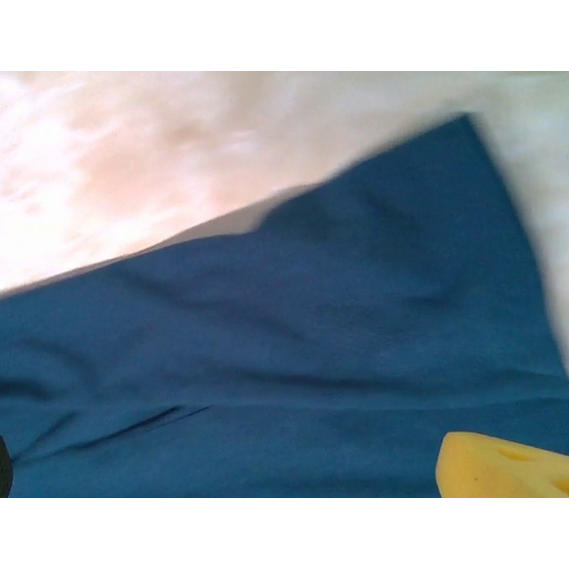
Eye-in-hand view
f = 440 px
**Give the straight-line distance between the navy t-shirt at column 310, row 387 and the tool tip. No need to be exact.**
133 mm

